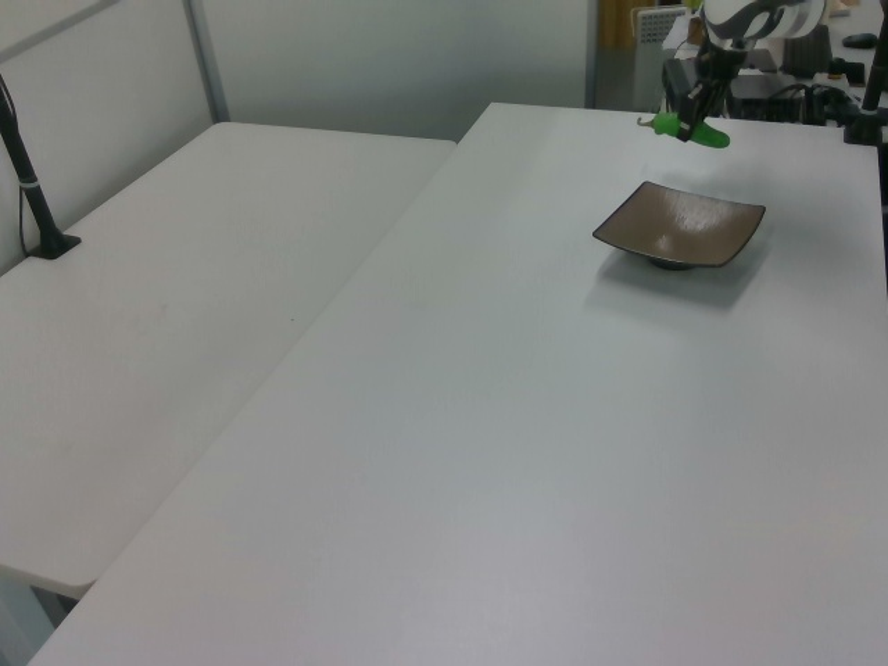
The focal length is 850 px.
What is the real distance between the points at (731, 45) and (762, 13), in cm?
17.3
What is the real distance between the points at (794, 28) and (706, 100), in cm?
21.3
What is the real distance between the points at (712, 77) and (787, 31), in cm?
16.7
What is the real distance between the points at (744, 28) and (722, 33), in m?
0.035
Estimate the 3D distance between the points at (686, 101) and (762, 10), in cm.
25.9
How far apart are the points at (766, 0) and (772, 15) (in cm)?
6.3
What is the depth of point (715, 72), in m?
1.393
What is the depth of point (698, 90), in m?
1.416
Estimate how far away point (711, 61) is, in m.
1.387
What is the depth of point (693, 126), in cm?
147.7
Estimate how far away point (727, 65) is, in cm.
138.3
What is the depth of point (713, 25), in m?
1.238
